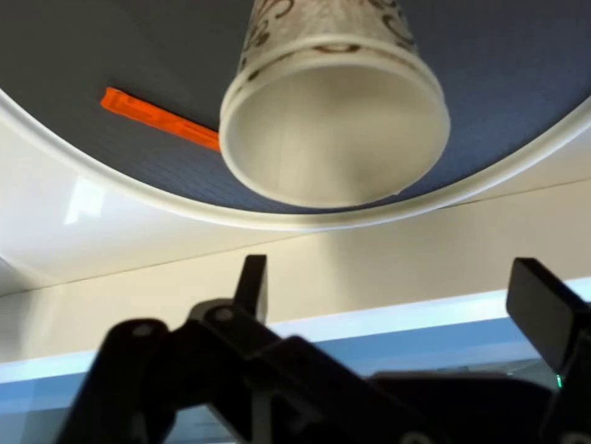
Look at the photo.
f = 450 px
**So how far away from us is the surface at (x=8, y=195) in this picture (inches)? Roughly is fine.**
around 18 inches

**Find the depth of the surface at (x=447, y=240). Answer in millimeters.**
around 469 millimeters

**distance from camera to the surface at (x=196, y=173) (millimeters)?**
around 395 millimeters

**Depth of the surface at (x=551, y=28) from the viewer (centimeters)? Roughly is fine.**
around 28 centimeters

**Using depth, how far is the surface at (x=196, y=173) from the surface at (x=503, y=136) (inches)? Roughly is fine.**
around 10 inches

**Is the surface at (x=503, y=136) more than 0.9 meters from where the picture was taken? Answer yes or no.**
no

